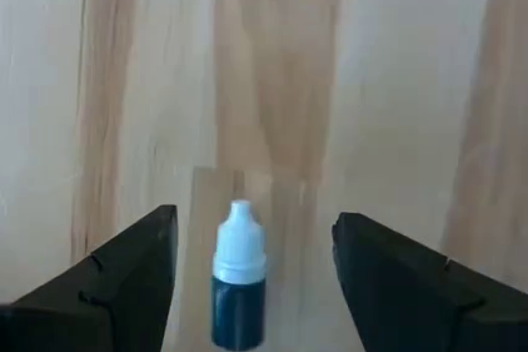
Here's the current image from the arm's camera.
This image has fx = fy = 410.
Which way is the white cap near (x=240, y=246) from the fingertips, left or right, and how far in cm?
0.4 cm left
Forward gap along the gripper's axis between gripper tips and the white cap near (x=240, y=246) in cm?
1.9 cm
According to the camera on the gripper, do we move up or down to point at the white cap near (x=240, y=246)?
down
